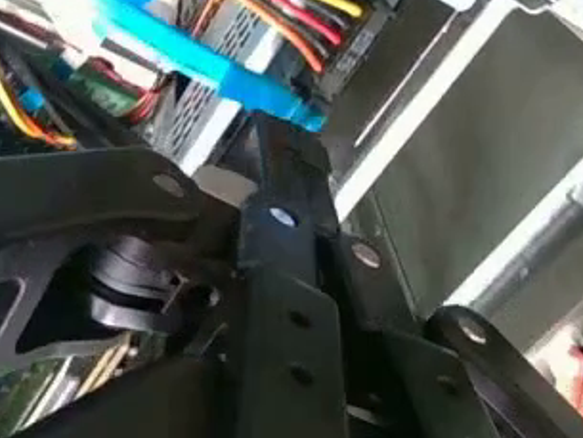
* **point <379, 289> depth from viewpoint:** 12cm.
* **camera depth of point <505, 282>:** 20cm.
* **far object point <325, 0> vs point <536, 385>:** Point <325, 0>.
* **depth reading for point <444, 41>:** 18cm.
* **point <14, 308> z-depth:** 9cm.
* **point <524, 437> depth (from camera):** 11cm.
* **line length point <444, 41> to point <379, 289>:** 8cm.
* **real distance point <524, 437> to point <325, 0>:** 10cm.
